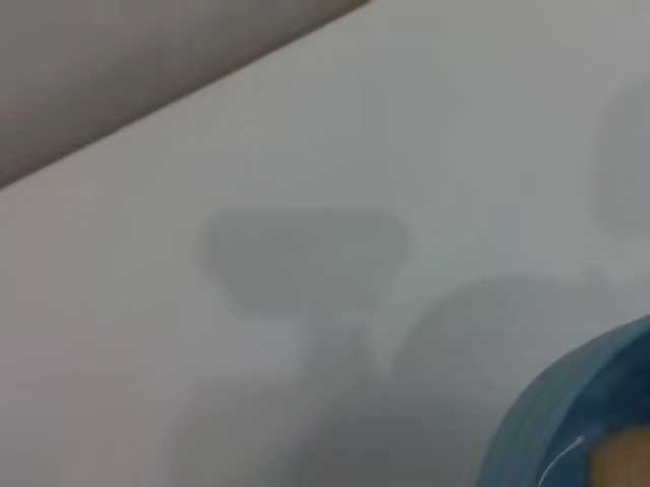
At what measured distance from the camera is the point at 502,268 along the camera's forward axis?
0.298 metres

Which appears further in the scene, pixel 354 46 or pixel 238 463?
pixel 354 46

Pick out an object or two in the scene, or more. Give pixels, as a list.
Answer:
- pastry (622, 461)

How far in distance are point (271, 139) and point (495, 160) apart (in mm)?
117

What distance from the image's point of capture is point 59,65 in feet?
1.070

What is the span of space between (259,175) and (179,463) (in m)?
0.144

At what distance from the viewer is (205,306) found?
0.293 meters

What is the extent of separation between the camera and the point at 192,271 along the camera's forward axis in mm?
301

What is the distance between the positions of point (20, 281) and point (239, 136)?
0.130 meters

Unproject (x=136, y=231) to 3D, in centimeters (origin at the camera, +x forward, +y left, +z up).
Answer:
(31.0, 9.1, 0.7)

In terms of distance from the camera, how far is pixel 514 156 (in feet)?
1.056

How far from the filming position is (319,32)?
35.8 centimetres

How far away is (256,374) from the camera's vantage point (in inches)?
11.02

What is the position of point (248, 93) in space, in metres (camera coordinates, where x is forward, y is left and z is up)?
(0.342, 0.039, 0.084)

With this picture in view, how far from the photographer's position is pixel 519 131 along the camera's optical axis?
0.328 m

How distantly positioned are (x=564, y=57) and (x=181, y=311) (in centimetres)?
24.8
